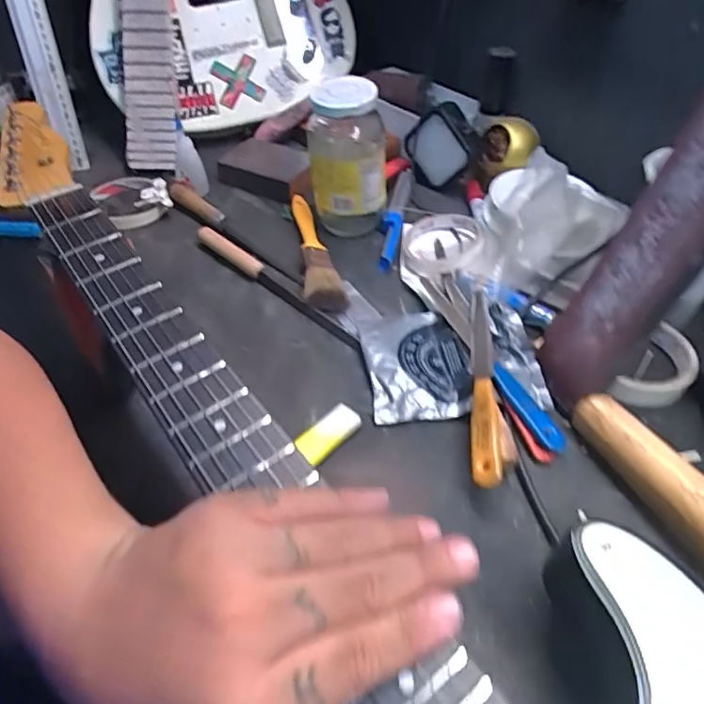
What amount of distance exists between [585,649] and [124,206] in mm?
575

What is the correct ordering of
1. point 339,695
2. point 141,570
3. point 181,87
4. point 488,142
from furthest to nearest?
point 181,87 > point 488,142 > point 141,570 > point 339,695

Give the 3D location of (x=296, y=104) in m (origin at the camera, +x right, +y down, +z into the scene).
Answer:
(-0.068, -0.308, 0.682)

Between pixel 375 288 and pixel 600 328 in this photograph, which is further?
pixel 375 288

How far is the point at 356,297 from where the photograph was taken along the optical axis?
508 millimetres

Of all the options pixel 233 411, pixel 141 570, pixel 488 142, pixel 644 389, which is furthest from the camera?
pixel 488 142

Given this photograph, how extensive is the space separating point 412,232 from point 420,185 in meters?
0.095

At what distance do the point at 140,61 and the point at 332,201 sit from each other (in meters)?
0.313

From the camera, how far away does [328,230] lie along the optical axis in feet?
1.862

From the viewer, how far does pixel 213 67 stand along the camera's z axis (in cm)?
68.5

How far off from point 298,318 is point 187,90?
1.280ft

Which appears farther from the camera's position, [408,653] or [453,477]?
[453,477]

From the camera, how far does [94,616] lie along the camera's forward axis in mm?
227

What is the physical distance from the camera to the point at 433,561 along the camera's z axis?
0.234 meters

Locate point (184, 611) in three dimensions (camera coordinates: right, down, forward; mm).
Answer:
(-62, 96, 204)

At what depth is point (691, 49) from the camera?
69.7 cm

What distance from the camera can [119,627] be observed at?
219mm

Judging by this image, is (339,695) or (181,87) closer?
(339,695)

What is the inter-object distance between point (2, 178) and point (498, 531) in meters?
0.459

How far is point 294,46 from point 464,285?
0.507 metres

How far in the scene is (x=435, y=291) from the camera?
483 millimetres

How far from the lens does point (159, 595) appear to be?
212 millimetres

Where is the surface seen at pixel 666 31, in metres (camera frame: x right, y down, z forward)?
(0.356, -0.363, 0.622)
